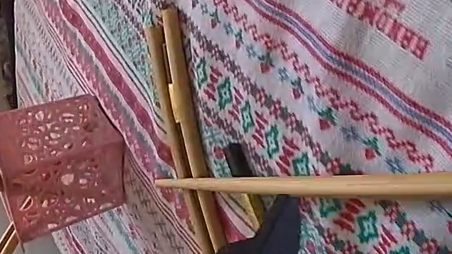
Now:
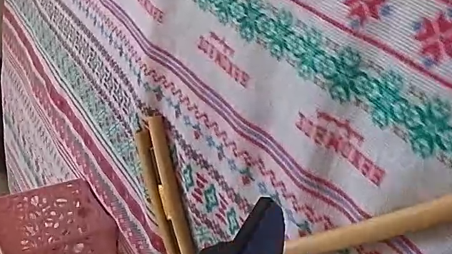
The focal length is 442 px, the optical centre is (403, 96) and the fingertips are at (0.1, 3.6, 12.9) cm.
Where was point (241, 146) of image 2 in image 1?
[263, 29]
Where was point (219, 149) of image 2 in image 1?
[237, 36]
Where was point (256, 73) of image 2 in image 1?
out of view
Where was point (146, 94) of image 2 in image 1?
out of view
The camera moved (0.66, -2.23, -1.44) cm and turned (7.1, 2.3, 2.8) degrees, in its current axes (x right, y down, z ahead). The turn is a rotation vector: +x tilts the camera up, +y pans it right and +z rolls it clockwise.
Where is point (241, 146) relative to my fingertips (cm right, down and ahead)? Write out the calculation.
In image 1: (263, 29)
Lens distortion: too large to triangulate
Estimated depth ≈ 16.4 cm
Right of the camera ≈ -6.3 cm
Down from the camera ≈ 1.9 cm
From the fingertips = (right, down, depth) - fingertips = (-6.3, 1.9, 16.4) - (0.1, 3.6, 12.9) = (-6.4, -1.7, 3.5) cm
Between the fingers? no
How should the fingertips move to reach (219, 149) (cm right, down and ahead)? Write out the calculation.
In image 1: (237, 36)
Lens distortion: too large to triangulate
Estimated depth ≈ 17.2 cm
Right of the camera ≈ -7.7 cm
Down from the camera ≈ 2.2 cm
From the fingertips = (right, down, depth) - fingertips = (-7.7, 2.2, 17.2) - (0.1, 3.6, 12.9) = (-7.8, -1.4, 4.3) cm
Between the fingers? no
